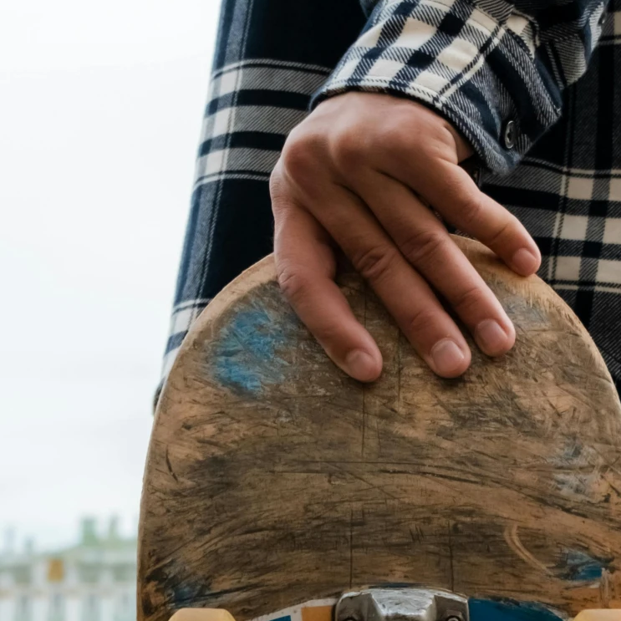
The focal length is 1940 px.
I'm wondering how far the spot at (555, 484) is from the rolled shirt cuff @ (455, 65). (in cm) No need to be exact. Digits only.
19
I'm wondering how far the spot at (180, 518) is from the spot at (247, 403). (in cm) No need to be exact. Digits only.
6
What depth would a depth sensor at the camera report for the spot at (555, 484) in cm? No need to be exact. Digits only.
85
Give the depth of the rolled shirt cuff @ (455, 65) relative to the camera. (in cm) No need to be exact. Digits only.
85
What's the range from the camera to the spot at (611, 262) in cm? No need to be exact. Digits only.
93
